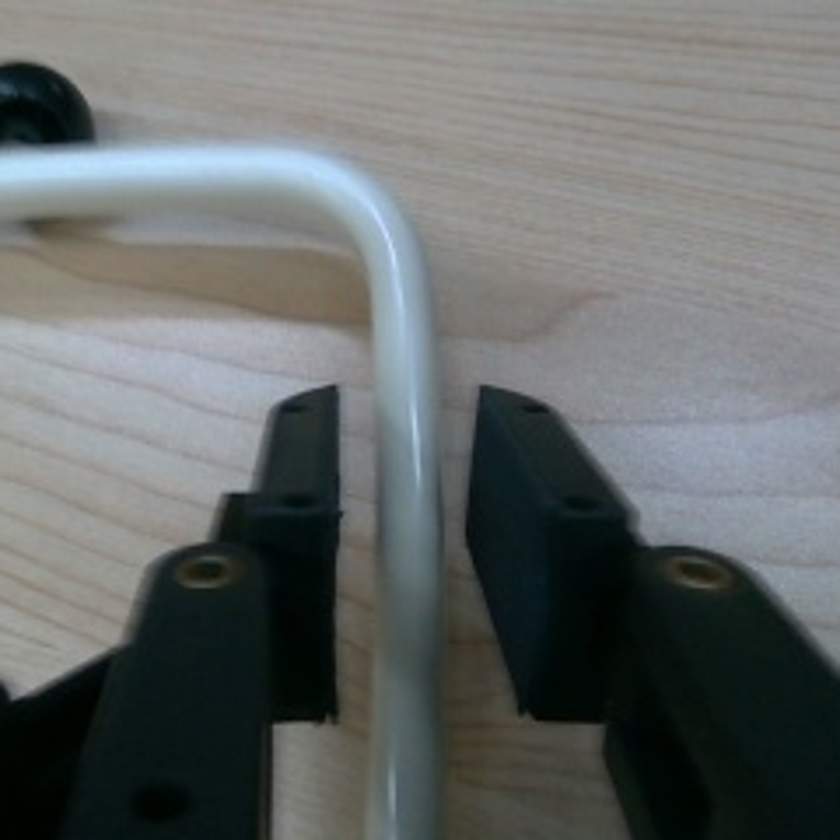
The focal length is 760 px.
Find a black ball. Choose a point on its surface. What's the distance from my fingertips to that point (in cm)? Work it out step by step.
Where the fingertips would meet: at (390, 478), depth ~ 11.2 cm
Black ball: at (26, 106), depth ~ 13.3 cm
Ahead = object depth - fingertip depth = 13.3 - 11.2 = 2.1 cm
Right of the fingertips ~ -6.3 cm
Down from the fingertips ~ -6.4 cm
Total distance = sqrt(ahead**2 + right**2 + down**2) = sqrt(2.1**2 + (-6.3)**2 + (-6.4)**2) = 9.2 cm
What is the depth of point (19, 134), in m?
0.14
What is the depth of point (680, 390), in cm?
13.0
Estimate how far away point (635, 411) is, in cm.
13.0
